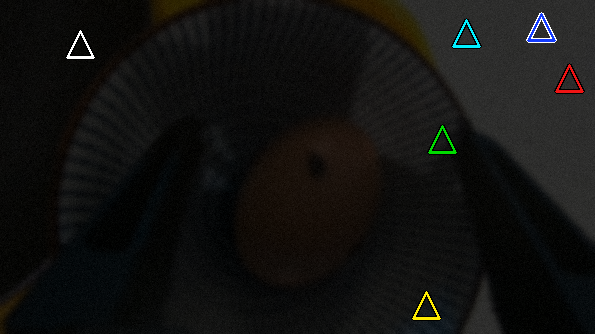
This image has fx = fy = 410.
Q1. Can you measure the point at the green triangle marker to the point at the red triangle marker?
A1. 6.6 inches

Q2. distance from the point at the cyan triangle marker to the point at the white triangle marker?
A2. 7.0 inches

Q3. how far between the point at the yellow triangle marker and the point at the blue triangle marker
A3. 7.3 inches

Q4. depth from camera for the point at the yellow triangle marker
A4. 4.6 inches

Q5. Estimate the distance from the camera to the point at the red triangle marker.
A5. 9.0 inches

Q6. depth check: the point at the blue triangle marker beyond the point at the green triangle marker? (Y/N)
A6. Y

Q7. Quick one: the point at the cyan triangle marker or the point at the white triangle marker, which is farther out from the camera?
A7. the point at the cyan triangle marker

